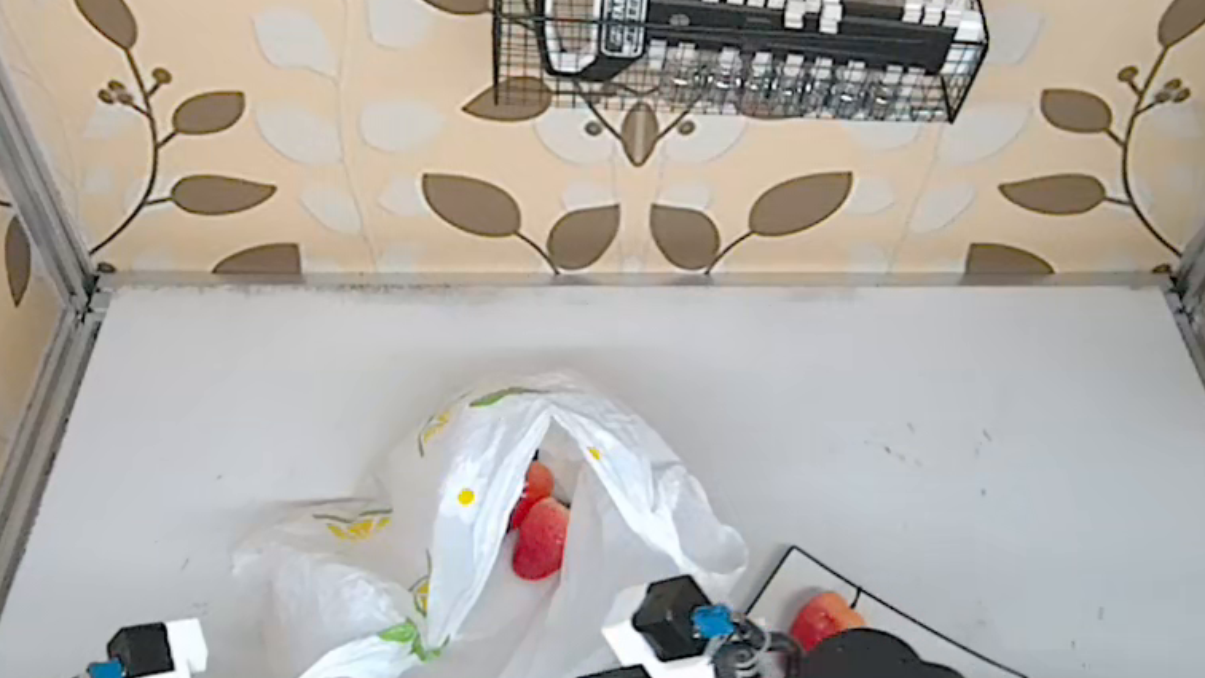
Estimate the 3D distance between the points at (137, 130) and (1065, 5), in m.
0.859
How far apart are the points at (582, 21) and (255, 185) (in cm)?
44.9
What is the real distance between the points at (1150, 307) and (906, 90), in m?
0.508
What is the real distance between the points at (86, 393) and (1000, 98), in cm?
91.9
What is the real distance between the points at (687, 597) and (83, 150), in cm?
86.3
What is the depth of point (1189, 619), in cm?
97.9
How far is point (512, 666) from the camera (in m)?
0.914
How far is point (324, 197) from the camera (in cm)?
119.5
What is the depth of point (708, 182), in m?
1.177
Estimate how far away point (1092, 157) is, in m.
1.140
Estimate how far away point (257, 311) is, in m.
1.226
